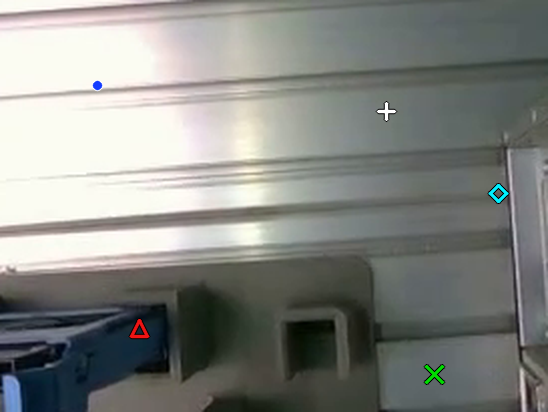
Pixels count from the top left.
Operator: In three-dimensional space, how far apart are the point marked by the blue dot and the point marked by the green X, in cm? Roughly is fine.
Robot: 21 cm
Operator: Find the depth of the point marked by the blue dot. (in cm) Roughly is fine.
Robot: 39 cm
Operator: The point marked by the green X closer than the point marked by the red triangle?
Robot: no
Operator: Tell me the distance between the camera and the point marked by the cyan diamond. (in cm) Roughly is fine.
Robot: 36 cm
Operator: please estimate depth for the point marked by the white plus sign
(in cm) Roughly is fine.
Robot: 37 cm
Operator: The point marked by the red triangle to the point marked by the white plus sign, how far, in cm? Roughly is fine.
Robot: 15 cm
